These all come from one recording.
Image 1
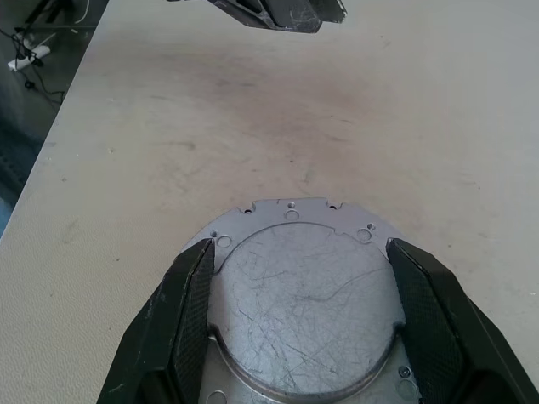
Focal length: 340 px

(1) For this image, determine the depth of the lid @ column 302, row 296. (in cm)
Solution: That's 9.5 cm.
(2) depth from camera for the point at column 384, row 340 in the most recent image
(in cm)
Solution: Approximately 8.7 cm.
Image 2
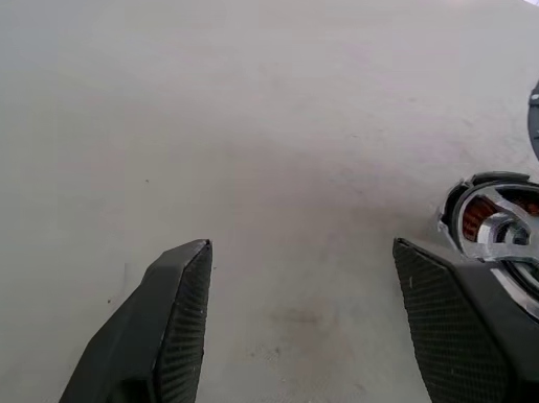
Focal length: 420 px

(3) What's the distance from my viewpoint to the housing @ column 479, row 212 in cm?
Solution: 15.9 cm.
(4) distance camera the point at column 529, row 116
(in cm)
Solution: It's 16.7 cm away.
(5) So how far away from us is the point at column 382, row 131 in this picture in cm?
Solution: 25.5 cm.
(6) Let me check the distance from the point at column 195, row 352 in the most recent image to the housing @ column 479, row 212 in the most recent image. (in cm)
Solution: roughly 12.7 cm
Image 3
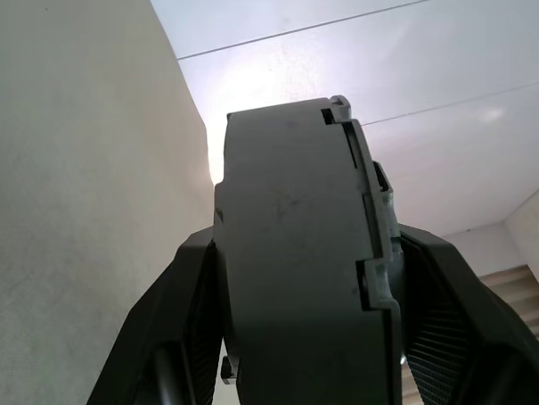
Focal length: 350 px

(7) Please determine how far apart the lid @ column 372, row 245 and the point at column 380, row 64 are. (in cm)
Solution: It comes to 86.3 cm.
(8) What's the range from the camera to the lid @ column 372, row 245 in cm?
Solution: Roughly 7.0 cm.
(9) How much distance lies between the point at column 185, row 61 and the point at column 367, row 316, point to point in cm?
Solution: 86.8 cm or so.
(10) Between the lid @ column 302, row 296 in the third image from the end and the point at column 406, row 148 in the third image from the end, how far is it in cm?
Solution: Around 12.3 cm.
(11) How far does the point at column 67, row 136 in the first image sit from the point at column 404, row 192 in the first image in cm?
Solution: 18.5 cm or so.
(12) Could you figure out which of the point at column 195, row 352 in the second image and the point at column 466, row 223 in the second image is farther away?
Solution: The farther one is the point at column 466, row 223 in the second image.
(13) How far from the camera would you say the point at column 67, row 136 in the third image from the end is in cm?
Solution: 19.0 cm, roughly.
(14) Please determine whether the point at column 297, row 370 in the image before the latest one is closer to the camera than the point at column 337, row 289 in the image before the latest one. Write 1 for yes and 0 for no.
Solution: 1
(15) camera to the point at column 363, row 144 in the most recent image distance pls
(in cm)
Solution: 8.3 cm, roughly.
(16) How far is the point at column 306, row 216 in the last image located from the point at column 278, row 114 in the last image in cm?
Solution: About 3.4 cm apart.
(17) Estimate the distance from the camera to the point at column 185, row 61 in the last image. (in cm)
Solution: Maybe 82.4 cm.
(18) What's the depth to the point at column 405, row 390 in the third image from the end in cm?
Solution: About 8.2 cm.
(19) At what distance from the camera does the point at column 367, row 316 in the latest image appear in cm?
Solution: The camera is 6.5 cm from the point at column 367, row 316 in the latest image.
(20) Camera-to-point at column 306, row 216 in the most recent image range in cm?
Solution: Its depth is about 7.4 cm.
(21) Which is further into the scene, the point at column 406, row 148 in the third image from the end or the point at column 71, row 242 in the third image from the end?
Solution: My answer is the point at column 406, row 148 in the third image from the end.
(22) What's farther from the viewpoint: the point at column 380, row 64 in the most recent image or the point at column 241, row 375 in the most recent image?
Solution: The point at column 380, row 64 in the most recent image.
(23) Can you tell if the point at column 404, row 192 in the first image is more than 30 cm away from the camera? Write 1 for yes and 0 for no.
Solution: 0
